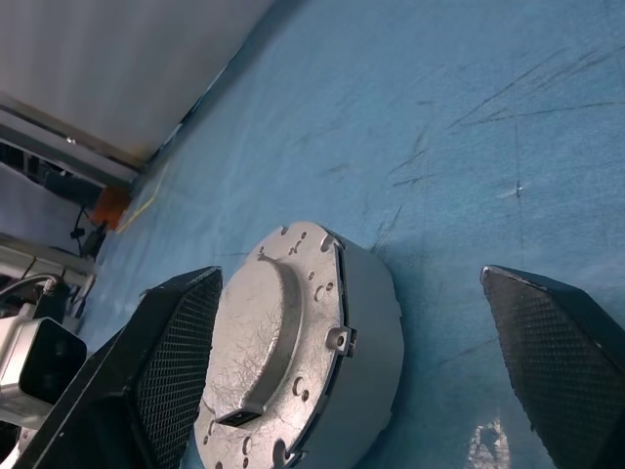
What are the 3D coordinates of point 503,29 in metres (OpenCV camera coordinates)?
(0.084, -0.090, 0.166)

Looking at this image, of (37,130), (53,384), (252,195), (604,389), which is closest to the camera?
(604,389)

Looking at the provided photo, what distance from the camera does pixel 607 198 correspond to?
0.354 ft

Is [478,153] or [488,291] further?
[478,153]

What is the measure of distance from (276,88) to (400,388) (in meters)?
0.322

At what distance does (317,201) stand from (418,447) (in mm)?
144

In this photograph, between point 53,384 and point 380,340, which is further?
point 53,384

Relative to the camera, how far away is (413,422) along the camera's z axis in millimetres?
127

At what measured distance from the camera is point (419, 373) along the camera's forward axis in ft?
0.434

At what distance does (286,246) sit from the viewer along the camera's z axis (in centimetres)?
15.2

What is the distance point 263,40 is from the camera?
486 mm

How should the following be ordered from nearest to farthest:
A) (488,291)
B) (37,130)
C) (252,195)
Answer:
1. (488,291)
2. (252,195)
3. (37,130)

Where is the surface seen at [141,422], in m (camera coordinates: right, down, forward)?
(-0.027, 0.030, 0.062)

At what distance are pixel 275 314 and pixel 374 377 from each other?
0.038m

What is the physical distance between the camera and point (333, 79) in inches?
10.97

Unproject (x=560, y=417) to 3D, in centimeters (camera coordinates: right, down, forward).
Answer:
(4.7, 3.4, 7.2)

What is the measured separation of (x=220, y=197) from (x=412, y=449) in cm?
31.4

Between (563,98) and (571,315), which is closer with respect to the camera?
(571,315)

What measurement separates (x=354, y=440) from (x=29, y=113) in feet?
3.373

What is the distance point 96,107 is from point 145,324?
0.913 meters

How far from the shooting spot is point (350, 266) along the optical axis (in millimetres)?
125

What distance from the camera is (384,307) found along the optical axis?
12.9 centimetres

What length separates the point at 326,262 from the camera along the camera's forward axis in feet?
0.409
